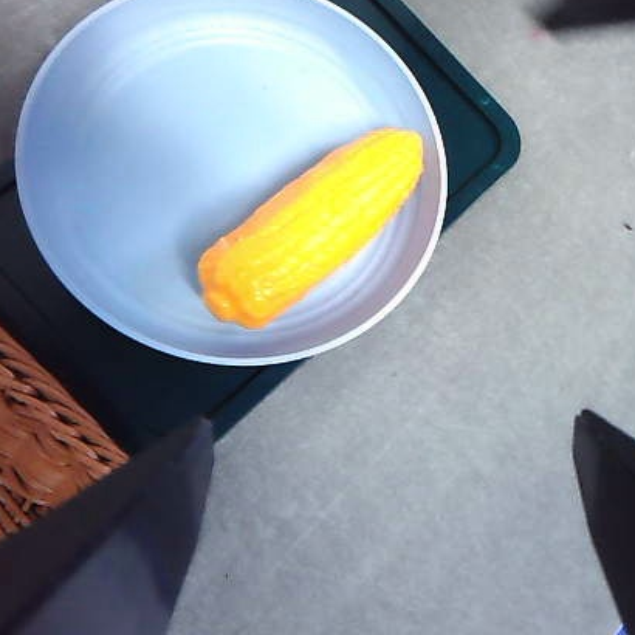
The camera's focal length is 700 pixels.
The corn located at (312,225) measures 1.9 inches across.
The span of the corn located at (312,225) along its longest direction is 5.6 inches.
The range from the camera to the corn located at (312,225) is 13.2 inches.
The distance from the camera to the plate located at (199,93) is 14.9 inches.
